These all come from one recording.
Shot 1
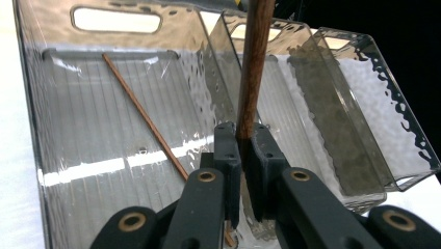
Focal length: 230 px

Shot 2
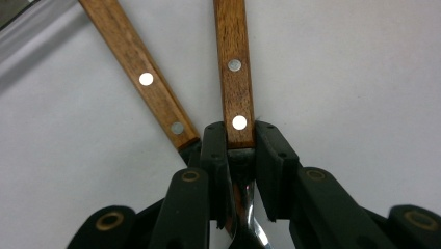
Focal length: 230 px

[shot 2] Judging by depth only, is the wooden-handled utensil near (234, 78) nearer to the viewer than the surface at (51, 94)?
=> yes
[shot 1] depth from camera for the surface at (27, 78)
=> Approximately 153 millimetres.
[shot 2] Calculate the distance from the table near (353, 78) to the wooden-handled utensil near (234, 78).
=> I'd say 74 millimetres.
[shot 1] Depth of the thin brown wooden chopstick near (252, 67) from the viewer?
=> That's 74 millimetres.
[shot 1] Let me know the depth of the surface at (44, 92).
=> The depth is 215 millimetres.
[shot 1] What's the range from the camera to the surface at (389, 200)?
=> 389 millimetres from the camera.
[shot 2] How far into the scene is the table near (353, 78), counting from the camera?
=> Looks like 121 millimetres.
